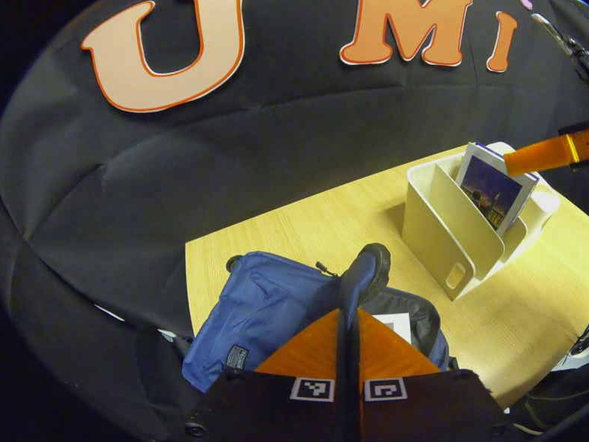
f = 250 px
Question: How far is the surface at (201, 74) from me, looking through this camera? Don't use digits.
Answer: Three hundred six millimetres.

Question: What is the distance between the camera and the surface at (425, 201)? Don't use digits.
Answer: Three hundred fifty-six millimetres.

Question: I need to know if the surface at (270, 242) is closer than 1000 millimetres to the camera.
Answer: Yes.

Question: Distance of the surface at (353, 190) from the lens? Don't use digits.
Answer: Six hundred forty-nine millimetres.

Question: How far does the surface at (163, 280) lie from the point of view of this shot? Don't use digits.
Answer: Five hundred ninety-seven millimetres.

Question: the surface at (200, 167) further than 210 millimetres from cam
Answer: Yes.

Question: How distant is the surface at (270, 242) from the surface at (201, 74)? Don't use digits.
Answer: Four hundred forty-one millimetres.

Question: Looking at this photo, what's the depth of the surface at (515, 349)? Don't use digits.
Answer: Two hundred forty-four millimetres.

